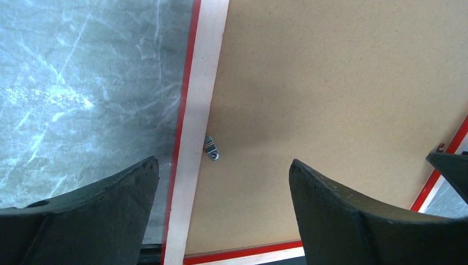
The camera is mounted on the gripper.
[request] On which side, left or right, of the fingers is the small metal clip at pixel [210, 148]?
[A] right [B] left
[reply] [B] left
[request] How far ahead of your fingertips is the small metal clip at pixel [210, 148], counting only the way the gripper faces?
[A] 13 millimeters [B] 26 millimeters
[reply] [B] 26 millimeters
